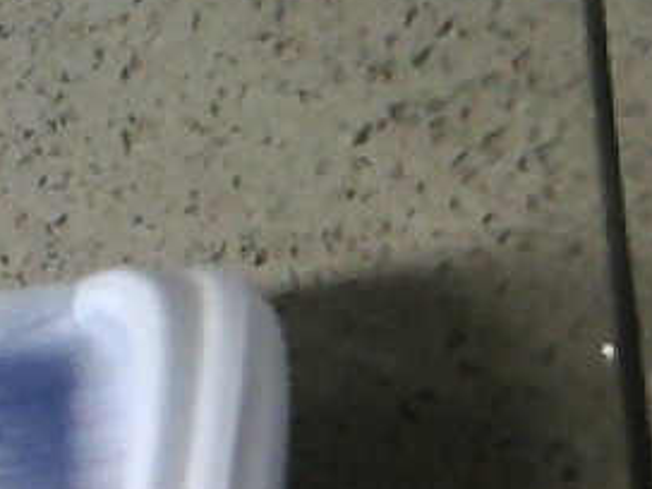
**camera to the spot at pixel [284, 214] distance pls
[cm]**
17.4 cm.

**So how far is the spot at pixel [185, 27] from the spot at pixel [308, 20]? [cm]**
2.4 cm.

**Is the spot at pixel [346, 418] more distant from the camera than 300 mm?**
Nope.

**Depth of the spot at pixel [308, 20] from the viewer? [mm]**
183 mm.

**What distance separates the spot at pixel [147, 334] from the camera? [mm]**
109 mm.

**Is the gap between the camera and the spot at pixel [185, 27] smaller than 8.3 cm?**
Nope.

